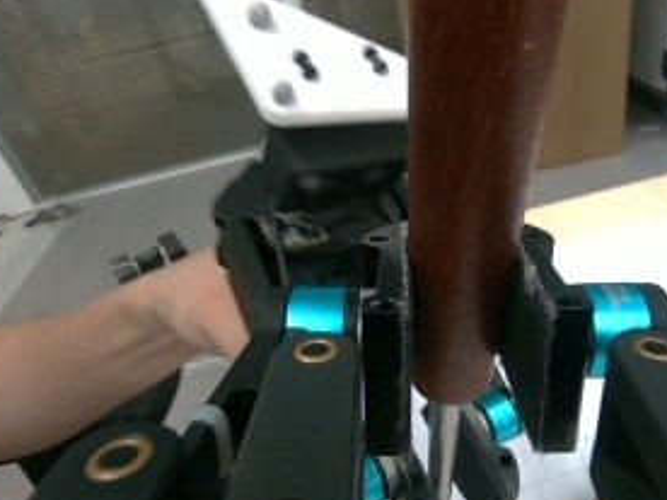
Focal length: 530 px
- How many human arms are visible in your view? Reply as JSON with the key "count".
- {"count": 1}
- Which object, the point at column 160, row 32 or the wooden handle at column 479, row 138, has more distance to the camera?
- I think the point at column 160, row 32.
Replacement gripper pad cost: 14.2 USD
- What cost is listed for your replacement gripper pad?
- 14.2 USD
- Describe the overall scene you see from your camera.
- A black gripper with teal metal parts is holding a reddish-brown wooden handle with a thin metal rod below it. A person's bare arm reaches in from the left toward another black device with a white plate on top. Behind them are a grey floor, a window or glass panel with blinds, and a brown board.
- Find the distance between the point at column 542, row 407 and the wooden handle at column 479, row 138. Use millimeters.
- I'd say 42 millimetres.
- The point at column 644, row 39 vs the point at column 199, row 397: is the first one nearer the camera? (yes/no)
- No
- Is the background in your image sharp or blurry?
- The background looks somewhat blurry.
